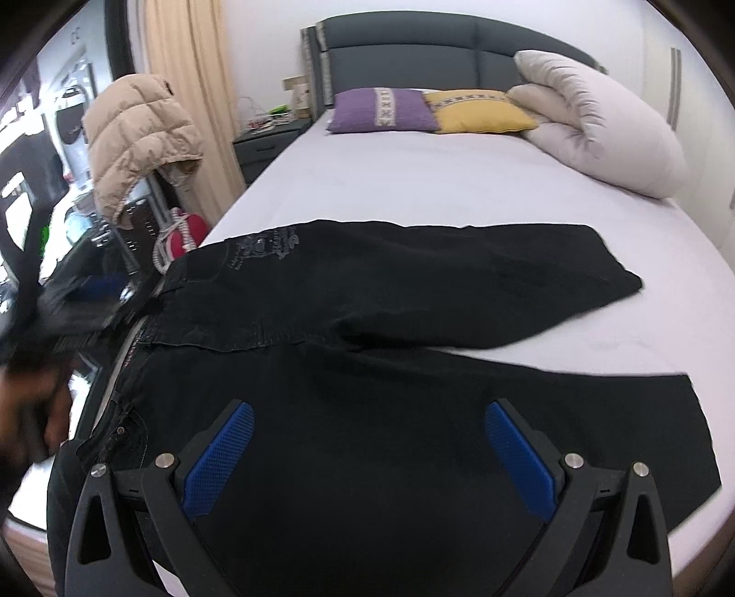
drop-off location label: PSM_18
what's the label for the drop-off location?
the drop-off location label is PSM_18.

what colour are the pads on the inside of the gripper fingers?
the pads are blue.

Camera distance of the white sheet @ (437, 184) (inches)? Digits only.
20

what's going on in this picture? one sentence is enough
a pair of black trousers is spread out across a bed with pillows and a bundled duvet near the headboard, seen between two gripper fingers.

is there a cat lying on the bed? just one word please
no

